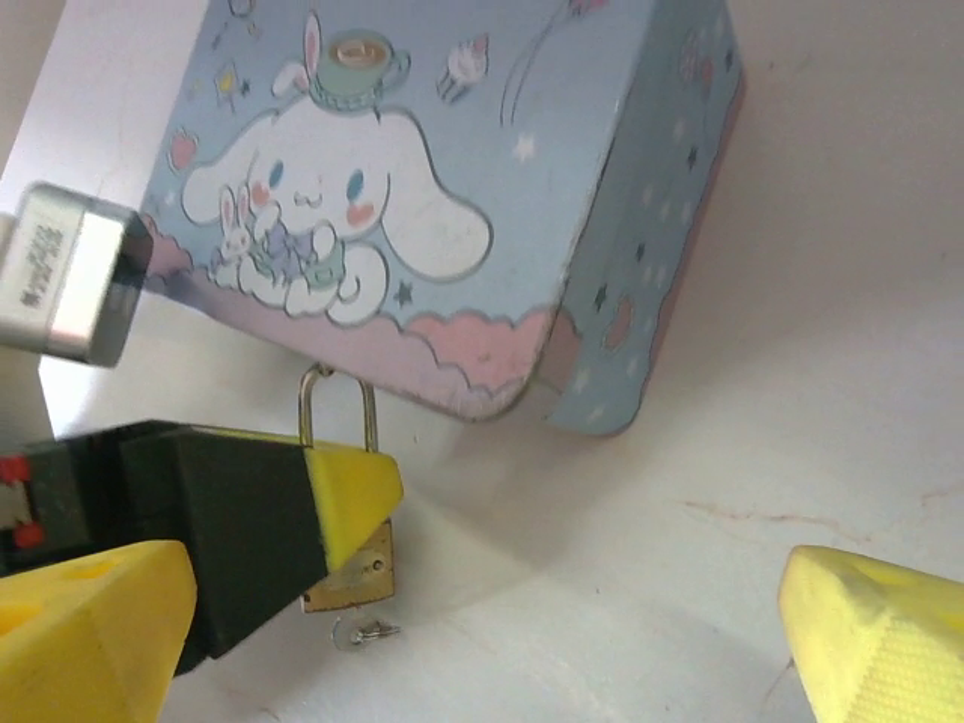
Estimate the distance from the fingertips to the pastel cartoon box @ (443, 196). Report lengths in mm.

83 millimeters

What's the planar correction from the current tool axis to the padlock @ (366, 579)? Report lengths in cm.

left: 3.8 centimeters; down: 7.5 centimeters

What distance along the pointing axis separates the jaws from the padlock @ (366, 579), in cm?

6.9 centimeters

